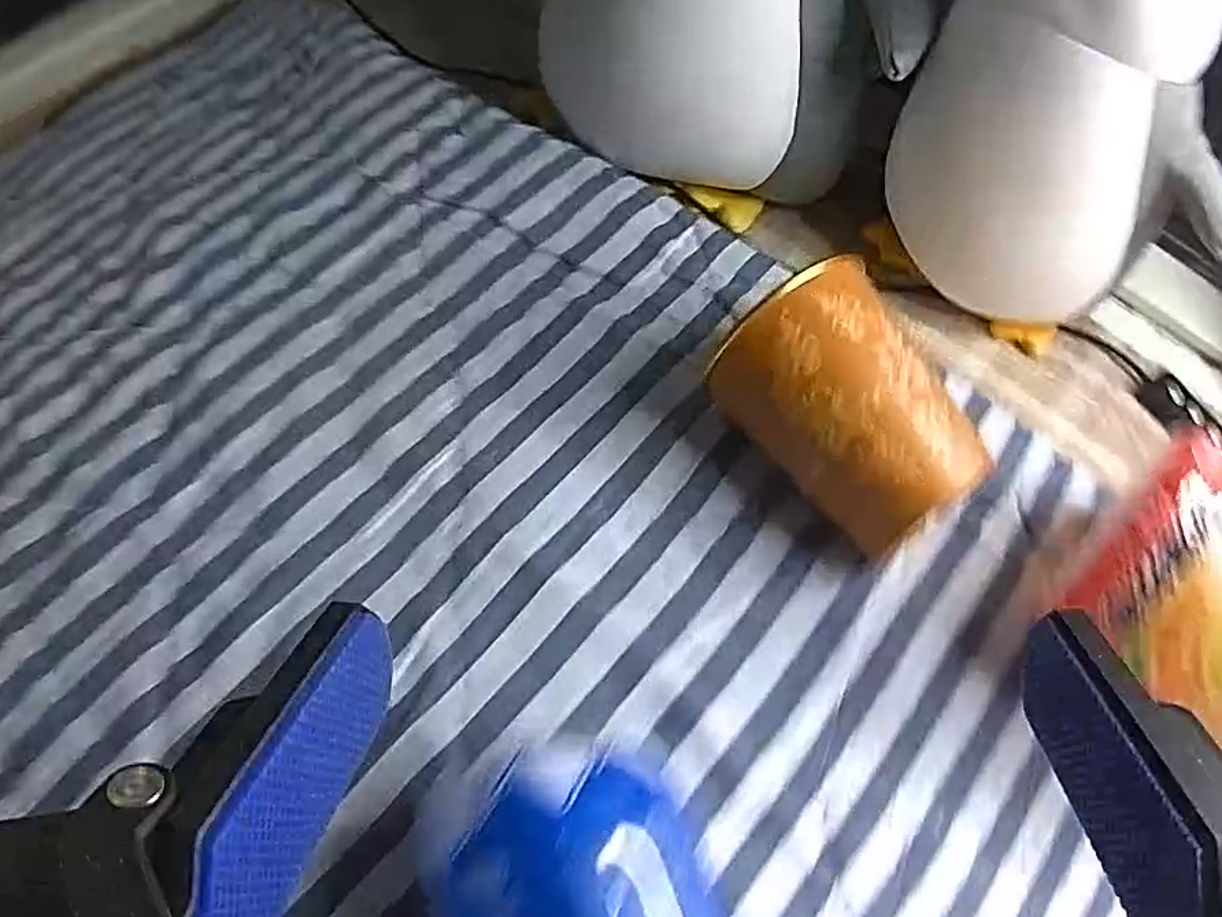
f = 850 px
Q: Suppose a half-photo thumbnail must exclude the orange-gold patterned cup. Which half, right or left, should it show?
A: left
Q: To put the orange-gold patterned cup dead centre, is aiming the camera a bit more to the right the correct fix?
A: yes
